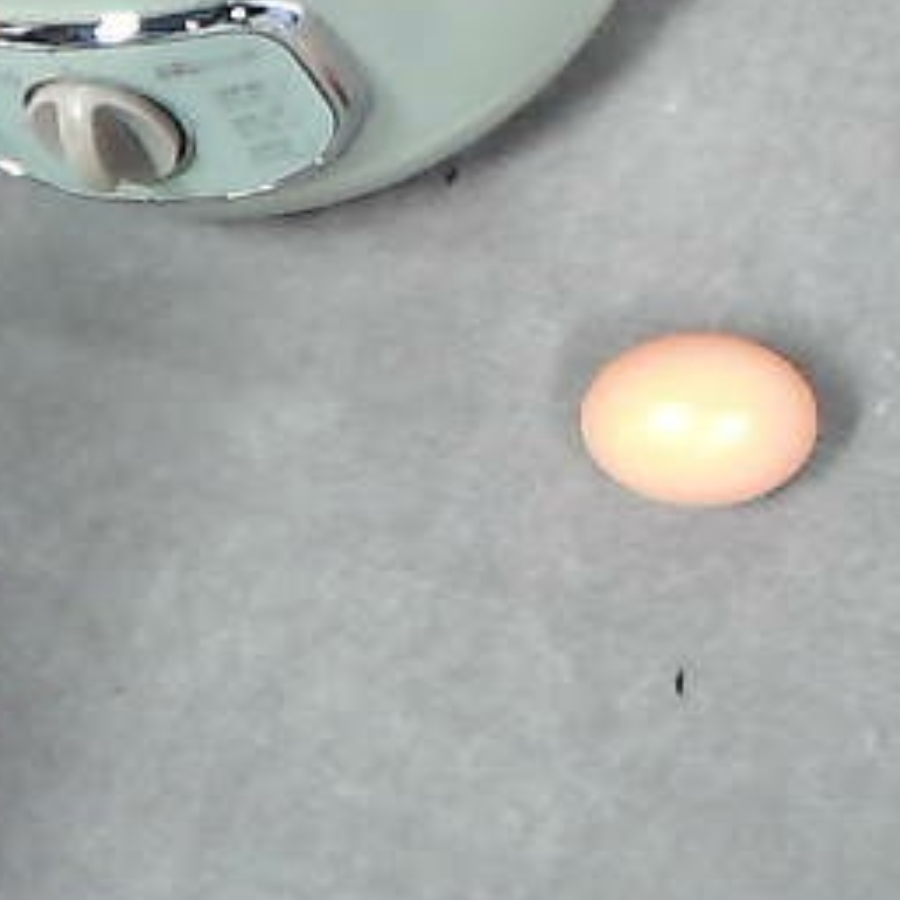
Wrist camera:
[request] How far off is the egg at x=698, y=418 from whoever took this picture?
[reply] 38.0 cm
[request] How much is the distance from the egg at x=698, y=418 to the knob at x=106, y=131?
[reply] 16.0 cm
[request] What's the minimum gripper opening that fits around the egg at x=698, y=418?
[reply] 5.8 cm
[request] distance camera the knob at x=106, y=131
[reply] 38.6 cm
